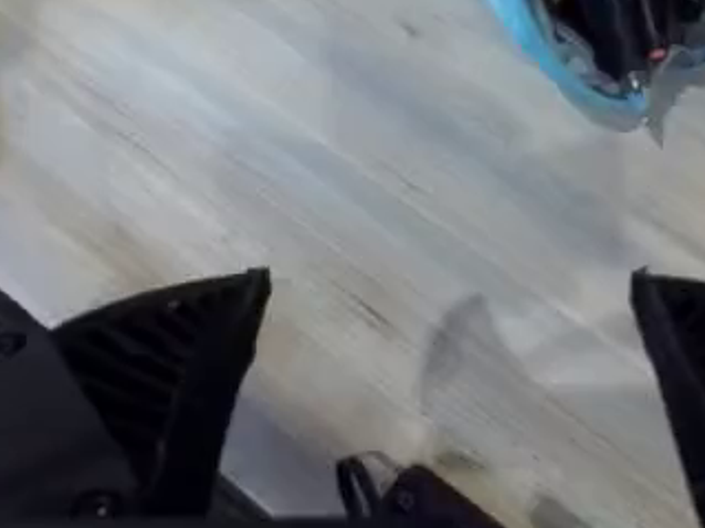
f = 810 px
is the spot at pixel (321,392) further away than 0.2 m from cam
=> Yes
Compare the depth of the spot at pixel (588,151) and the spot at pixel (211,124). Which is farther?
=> spot at pixel (211,124)
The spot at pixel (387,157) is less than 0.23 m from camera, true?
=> No
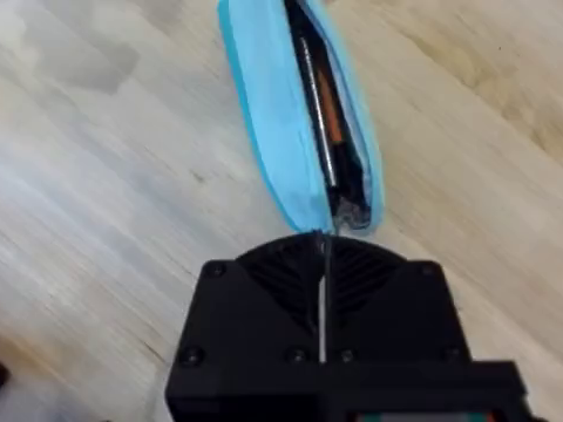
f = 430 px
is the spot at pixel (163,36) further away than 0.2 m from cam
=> Yes
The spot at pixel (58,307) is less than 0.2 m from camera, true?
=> No
